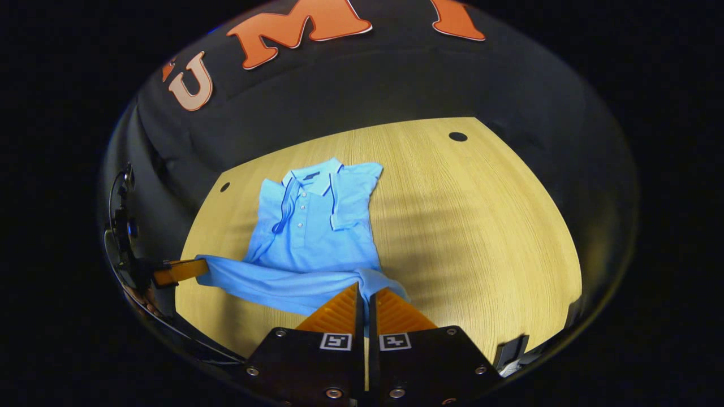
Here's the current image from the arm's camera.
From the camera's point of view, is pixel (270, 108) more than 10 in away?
Yes
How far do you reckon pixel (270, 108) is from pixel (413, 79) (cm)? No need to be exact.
My estimate is 44 cm.
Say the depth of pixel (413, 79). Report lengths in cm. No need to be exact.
Close to 36 cm.
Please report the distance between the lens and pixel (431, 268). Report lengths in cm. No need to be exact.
24 cm, roughly.
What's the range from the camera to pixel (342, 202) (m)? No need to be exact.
Around 0.34 m.
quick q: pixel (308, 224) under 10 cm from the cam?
No
